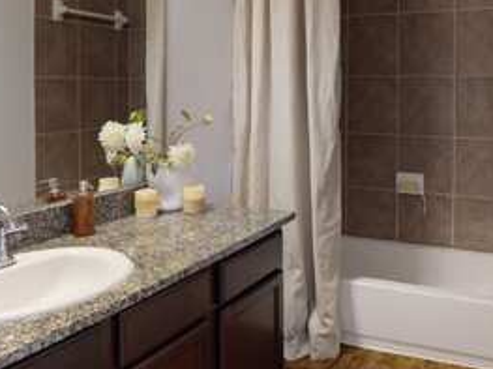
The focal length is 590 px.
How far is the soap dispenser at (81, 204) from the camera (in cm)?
197.0
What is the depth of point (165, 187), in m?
2.34
